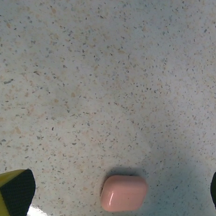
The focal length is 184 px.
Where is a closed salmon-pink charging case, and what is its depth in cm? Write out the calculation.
Pixel: (124, 192)
Edge pixels: (123, 175), (123, 211)
Apparent size = 211 - 175 = 36 px
Physical size ≈ 4.4 cm
Depth = focal length * physical size / apparent size = 184 * 4.4 / 36 = 22.5 cm
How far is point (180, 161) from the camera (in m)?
0.277
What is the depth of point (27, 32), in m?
0.157
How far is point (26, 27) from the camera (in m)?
0.156
